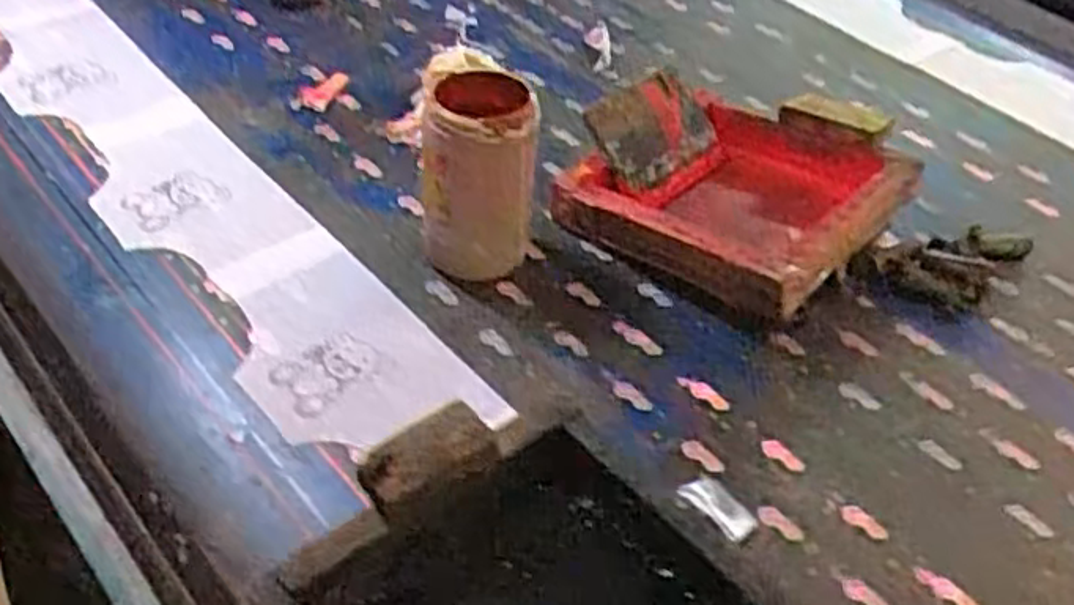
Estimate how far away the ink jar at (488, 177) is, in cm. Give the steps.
Opposite edges: (479, 49), (479, 281)
Actual span ~ 19.8 cm
Apparent span = 281 - 49 = 232 px
Focal length ~ 990 px
Distance = focal length * actual span / apparent span = 990 * 19.8 / 232 = 84.5 cm
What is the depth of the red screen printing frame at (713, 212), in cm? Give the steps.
Opposite edges: (589, 107), (878, 237)
Actual span ~ 31.0 cm
Apparent span = sqrt((878 - 589)**2 + (237 - 107)**2) = 317 px
Distance = focal length * actual span / apparent span = 990 * 31.0 / 317 = 96.8 cm
